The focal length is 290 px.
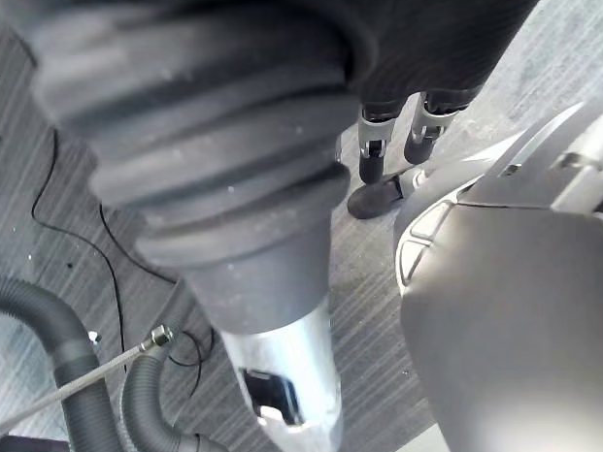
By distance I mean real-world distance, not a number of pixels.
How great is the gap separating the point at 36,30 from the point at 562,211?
0.414 feet

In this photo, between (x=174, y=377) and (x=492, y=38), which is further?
(x=174, y=377)

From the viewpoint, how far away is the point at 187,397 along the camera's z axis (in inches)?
31.60

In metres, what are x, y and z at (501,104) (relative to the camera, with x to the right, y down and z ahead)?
(0.378, -0.230, 0.570)

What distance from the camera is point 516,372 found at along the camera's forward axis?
0.218ft

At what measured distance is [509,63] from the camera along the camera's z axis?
0.560 meters

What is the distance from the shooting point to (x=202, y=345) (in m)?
0.779

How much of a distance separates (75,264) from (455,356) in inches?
35.09

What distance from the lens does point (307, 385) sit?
6.5cm

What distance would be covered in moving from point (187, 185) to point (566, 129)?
0.133 metres

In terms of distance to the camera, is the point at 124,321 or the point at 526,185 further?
the point at 124,321

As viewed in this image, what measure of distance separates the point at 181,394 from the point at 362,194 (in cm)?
74.1

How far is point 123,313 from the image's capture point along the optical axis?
0.724 m

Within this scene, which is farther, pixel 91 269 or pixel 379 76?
pixel 91 269

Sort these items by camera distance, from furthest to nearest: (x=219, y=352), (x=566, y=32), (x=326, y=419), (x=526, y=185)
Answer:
(x=219, y=352) > (x=566, y=32) > (x=526, y=185) > (x=326, y=419)

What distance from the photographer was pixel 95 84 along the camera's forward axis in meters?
0.040

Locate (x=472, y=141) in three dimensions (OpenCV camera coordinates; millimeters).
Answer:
(335, -165, 588)

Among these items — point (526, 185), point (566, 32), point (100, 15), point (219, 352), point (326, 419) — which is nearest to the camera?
point (100, 15)

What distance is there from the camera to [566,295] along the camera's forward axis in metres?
0.103

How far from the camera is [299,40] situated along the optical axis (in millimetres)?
45

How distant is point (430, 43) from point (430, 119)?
0.099 m

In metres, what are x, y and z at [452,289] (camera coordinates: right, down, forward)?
(0.065, 0.028, 0.127)

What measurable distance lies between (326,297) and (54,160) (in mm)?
922
